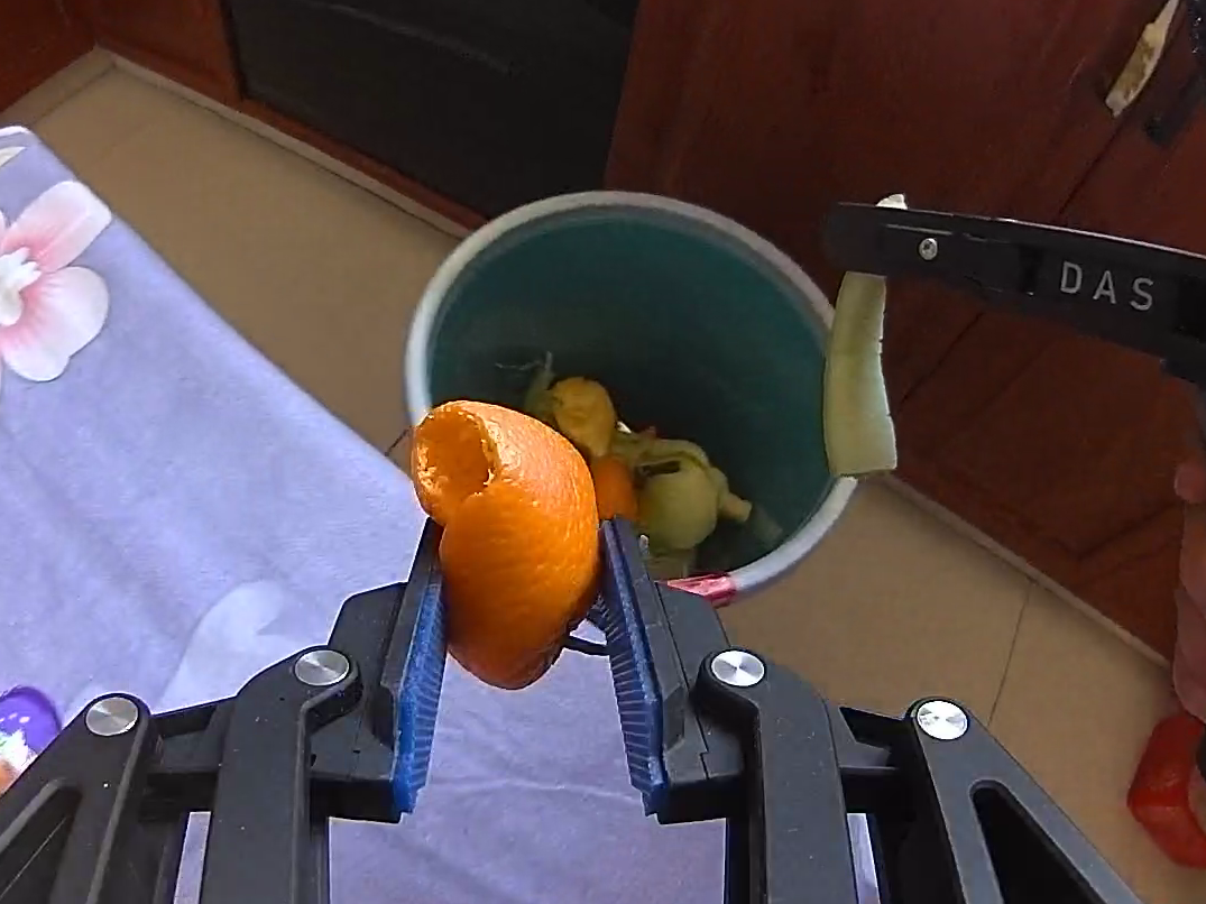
**Question:** When the orange peel and the purple foil egg wrapper are slid together sideways, which edge of the purple foil egg wrapper makes contact, left or right? Answer in JSON.
**Answer:** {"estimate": "right"}

**Question:** Under the convention that brightness falls off with distance from the lens in a depth image, which object shows up more dimly, the rind or the orange peel? Answer in JSON.
**Answer:** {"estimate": "the rind"}

**Question:** If this image were shown on a transparent display and viewed from its back, is the rind to the right or left of the purple foil egg wrapper? Answer in JSON.
**Answer:** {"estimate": "left"}

**Question:** If pixel size alone were used to judge real size, would that method overestimate or underestimate the rind relative to the orange peel? Answer in JSON.
**Answer:** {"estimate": "underestimate"}

**Question:** Reading the photo row by row from the bottom, which of the purple foil egg wrapper or the orange peel would you reach first? Answer in JSON.
**Answer:** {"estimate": "the purple foil egg wrapper"}

**Question:** If the rind were slid sideways to the farther side edge of the photo, which edge would it reach, right or left? Answer in JSON.
**Answer:** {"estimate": "left"}

